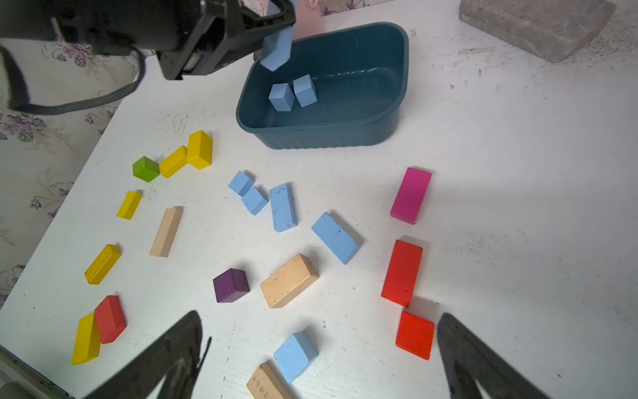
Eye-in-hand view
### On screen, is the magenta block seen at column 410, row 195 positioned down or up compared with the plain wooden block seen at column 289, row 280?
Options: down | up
up

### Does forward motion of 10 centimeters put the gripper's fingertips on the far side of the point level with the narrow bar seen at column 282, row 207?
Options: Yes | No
No

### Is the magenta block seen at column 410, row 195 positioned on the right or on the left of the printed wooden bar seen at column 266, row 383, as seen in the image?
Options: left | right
right

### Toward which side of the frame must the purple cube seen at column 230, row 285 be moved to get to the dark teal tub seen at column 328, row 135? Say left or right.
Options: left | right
right

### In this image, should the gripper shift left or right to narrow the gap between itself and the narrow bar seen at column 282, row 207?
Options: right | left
left

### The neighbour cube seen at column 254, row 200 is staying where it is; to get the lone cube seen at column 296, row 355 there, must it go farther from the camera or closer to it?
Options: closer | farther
farther

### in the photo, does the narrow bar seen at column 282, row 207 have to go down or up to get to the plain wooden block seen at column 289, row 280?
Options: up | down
down

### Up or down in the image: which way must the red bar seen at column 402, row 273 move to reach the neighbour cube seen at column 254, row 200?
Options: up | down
up

